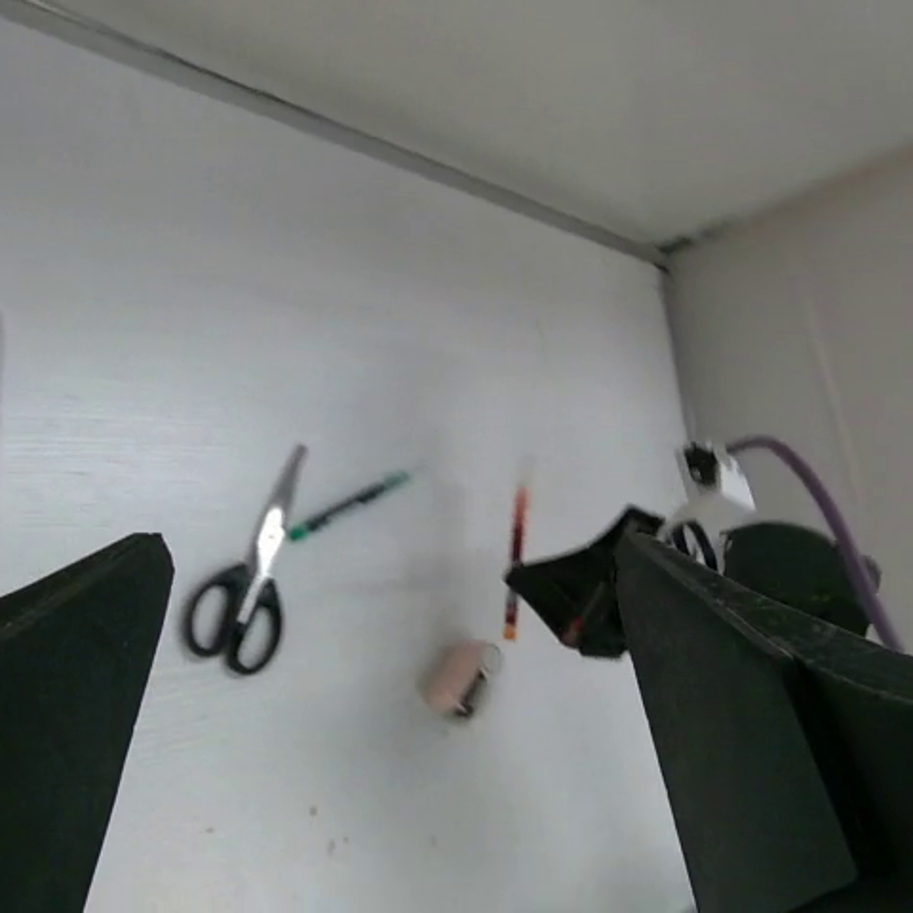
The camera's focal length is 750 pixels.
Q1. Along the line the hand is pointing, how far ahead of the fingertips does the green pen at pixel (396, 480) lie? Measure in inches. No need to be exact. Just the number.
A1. 11

